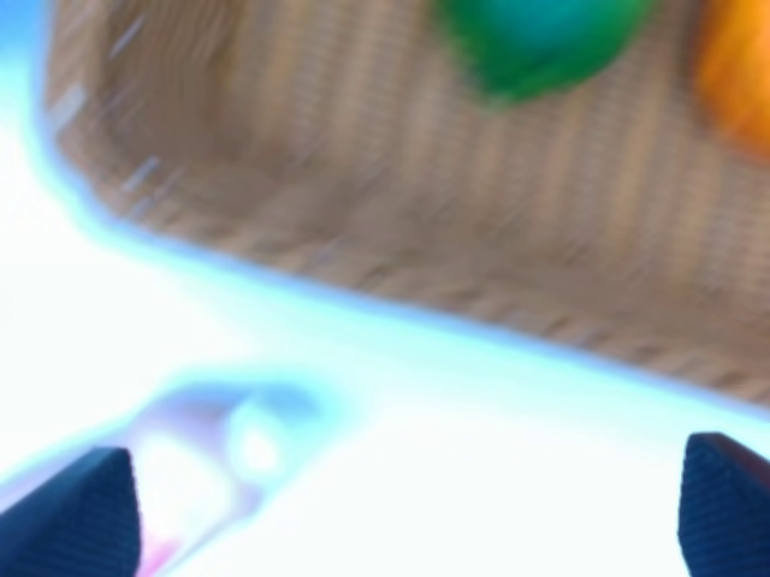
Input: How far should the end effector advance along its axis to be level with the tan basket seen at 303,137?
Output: 151 mm
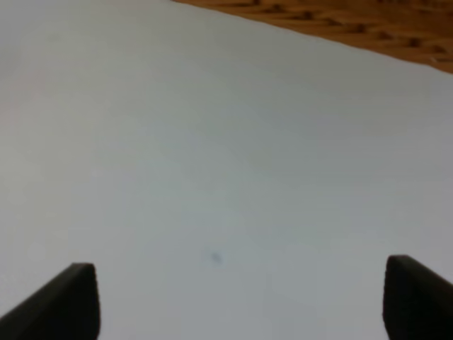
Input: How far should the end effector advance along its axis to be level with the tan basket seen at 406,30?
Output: 138 mm
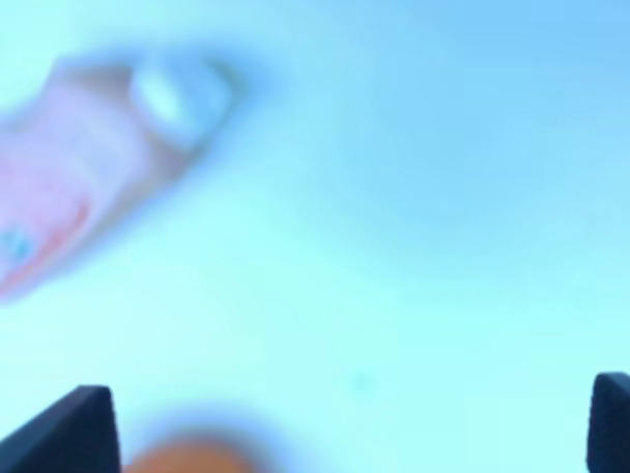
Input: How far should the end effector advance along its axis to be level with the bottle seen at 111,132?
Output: 121 mm
